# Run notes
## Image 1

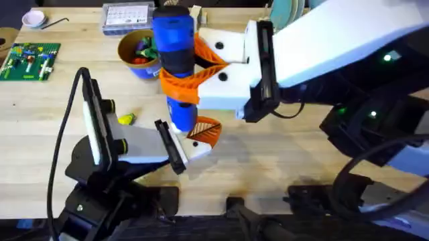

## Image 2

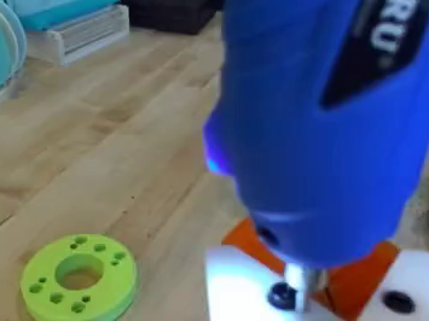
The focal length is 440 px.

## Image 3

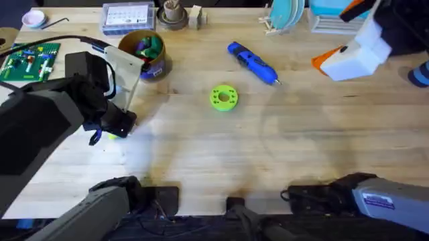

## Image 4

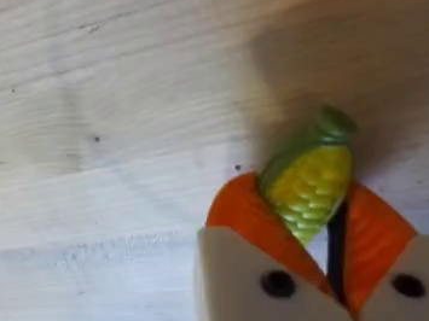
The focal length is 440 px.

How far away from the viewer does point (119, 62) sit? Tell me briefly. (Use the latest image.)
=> The estimated depth of point (119, 62) from the camera is 20.0 cm.
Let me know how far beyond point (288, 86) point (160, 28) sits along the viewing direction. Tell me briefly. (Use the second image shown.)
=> Compared with point (288, 86), point (160, 28) is farther from the lens by 77.8 cm.
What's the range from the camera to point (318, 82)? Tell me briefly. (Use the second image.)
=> Along the camera's viewing axis, point (318, 82) is 7.2 cm out.
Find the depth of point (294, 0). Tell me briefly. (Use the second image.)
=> The range from the camera to point (294, 0) is 6.8 cm.
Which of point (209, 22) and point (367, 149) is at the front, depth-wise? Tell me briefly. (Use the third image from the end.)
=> From the camera's viewpoint, the closer of point (209, 22) and point (367, 149) is point (367, 149).
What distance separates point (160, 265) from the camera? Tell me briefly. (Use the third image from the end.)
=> The depth of point (160, 265) is 37.2 cm.
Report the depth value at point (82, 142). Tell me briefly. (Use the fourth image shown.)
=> From where the picture was taken, point (82, 142) is about 22.2 cm away.
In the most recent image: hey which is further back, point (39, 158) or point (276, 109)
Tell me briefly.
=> Comparing how far point (39, 158) and point (276, 109) are from the camera, the farther is point (39, 158).
